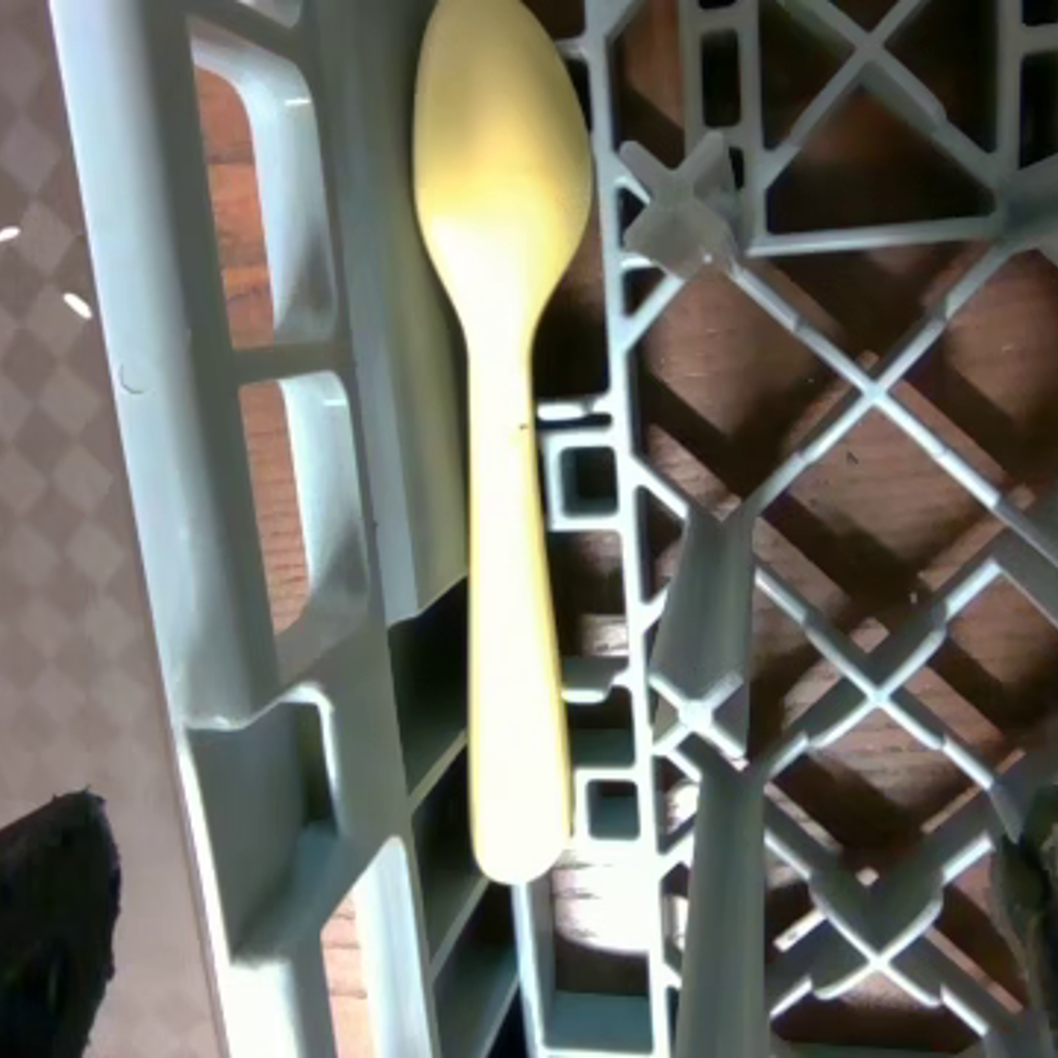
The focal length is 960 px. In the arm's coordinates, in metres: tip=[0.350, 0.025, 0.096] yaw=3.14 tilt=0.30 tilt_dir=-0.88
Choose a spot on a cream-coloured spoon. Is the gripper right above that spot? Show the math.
Cream-coloured spoon: at (501, 136)
Going straight down, the gripper lands at: (641, 621)
Error right in the image ~ -0.021 m
Error up in the image ~ 0.083 m
Image right, in the arm's axes = (cos(yaw), sin(yaw)) = (cos(3.14), sin(3.14)) = (-1.000, 0.002)
Image up, in the arm's axes = (-sin(yaw), cos(yaw)) = (-0.002, -1.000)
Move = error right * image right + error up * image up = -0.021 * (-1.000, 0.002) + 0.083 * (-0.002, -1.000) = (0.021, -0.083) m
New position = tip + move = (0.350, 0.025) + (0.021, -0.083) = (0.371, -0.058) m
Distance to move = sqrt(0.021**2 + (-0.083)**2) = 0.086 m
Lined up (within 0.02 m)? 0.086 >= 0.02, so no
